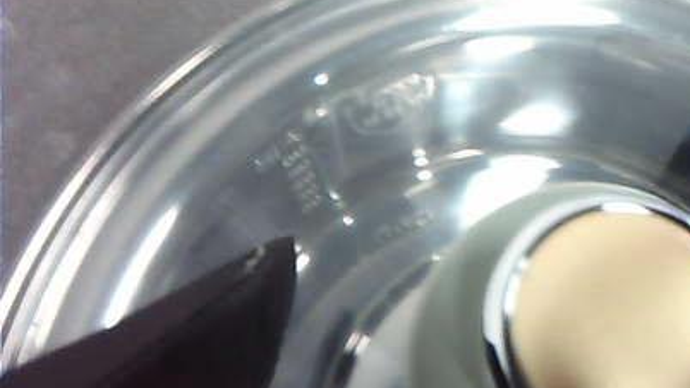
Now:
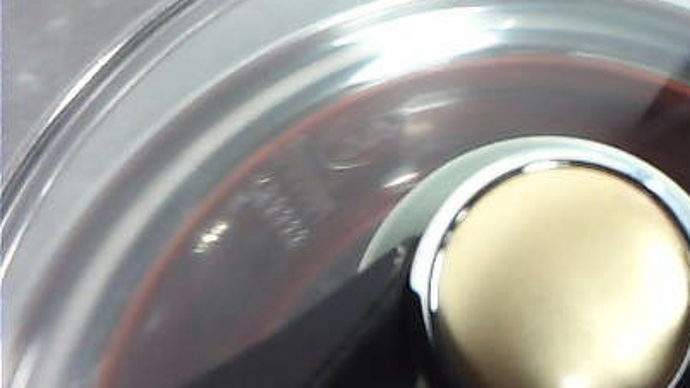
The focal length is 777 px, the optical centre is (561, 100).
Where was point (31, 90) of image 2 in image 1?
[6, 38]
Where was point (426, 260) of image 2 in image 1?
moved
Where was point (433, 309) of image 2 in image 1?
moved
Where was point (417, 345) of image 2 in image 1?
on the gripper
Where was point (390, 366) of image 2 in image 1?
on the gripper
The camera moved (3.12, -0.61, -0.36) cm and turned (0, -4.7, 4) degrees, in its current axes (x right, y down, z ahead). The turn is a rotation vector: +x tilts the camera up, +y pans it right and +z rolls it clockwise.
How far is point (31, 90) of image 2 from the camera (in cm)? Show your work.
Match in image 1: (6, 38)
Lens distortion: small
With the camera's turn undone = (6, 38) rotated by (0, 4.7, -4) degrees = (94, 76)
Shift in x = 94 - 31 = 63 px
Pixels from centre = 94 - 561 = -467 px
Depth = (focal length * move right - pixels from centre * move ahead) / shift = (777 * 3.12 - (-467) * (-0.36)) / 63 = (2424.24 - 168.12) / 63 = 2256.12 / 63 = 35.8 cm
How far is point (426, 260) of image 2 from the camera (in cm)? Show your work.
Match in image 1: it moved, so can't triangulate
Estimated depth ≈ 11.5 cm
